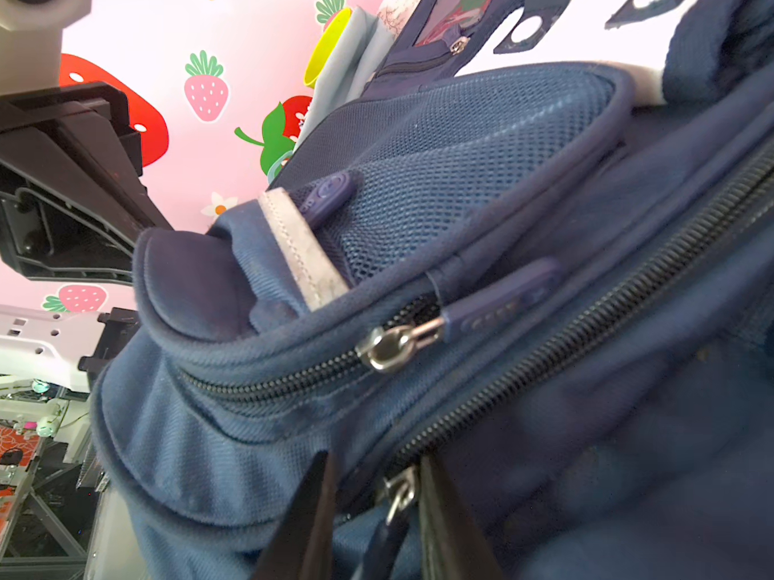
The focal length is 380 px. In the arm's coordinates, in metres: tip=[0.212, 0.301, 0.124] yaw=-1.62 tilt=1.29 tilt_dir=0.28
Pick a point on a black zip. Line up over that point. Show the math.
Black zip: at (419, 311)
Spot straight below the gripper: (372, 475)
Gap right in the picture: about 0.028 m
Gap up in the picture: about 0.027 m
Picture right, in the arm's axes = (cos(yaw), sin(yaw)) = (cos(-1.62), sin(-1.62)) = (-0.049, -0.999)
Picture up, in the arm's axes = (-sin(yaw), cos(yaw)) = (0.999, -0.049)
Move = gap right * picture right + gap up * picture up = 0.028 * (-0.049, -0.999) + 0.027 * (0.999, -0.049) = (0.026, -0.029) m
Target = tip + move = (0.212, 0.301) + (0.026, -0.029) = (0.238, 0.272) m
Distance to move = sqrt(0.026^2 + (-0.029)^2) = 0.039 m
Lined up to begin with (within 0.02 m)? 0.039 >= 0.02, so no
